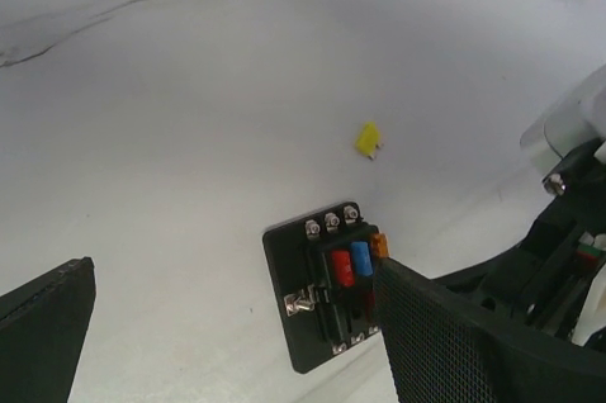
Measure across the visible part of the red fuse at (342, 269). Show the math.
Real size ≈ 2.0 cm
Opposite edges: (339, 250), (346, 287)
Size in the image = √((346 - 339)² + (287 - 250)²) = 38 px
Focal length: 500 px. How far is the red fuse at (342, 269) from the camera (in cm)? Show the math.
Depth = focal length × real size / size in the image = 500 × 2.0 / 38 = 26.3 cm
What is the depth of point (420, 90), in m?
0.34
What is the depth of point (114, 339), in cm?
23.6
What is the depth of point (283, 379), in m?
0.28
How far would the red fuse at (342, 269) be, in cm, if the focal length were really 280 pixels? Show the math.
Depth = focal length × real size / size in the image = 280 × 2.0 / 38 = 14.7 cm
